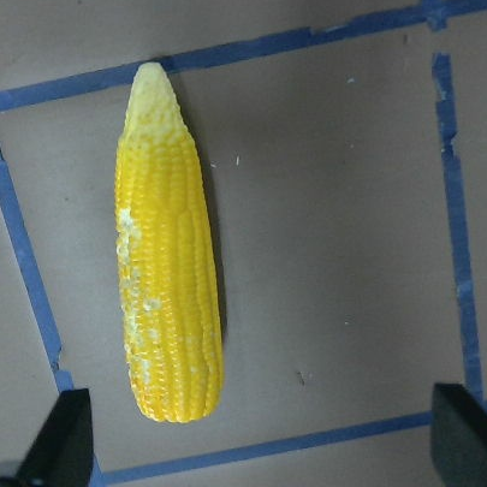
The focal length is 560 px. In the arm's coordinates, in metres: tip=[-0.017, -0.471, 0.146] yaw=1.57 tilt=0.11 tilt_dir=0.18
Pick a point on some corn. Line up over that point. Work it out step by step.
Corn: at (168, 297)
Spot straight below the gripper: (232, 243)
Offset right in the picture: about -0.033 m
Offset up in the picture: about -0.012 m
Picture right, in the arm's axes = (cos(yaw), sin(yaw)) = (cos(1.57), sin(1.57)) = (0.001, 1.000)
Picture up, in the arm's axes = (-sin(yaw), cos(yaw)) = (-1.000, 0.001)
Move = offset right * picture right + offset up * picture up = -0.033 * (0.001, 1.000) + (-0.012) * (-1.000, 0.001) = (0.012, -0.033) m
Target = tip + move = (-0.017, -0.471) + (0.012, -0.033) = (-0.005, -0.504) m
Length of the move = sqrt(0.012^2 + (-0.033)^2) = 0.035 m
Already lined up (within 0.02 m)? 0.035 >= 0.02, so no
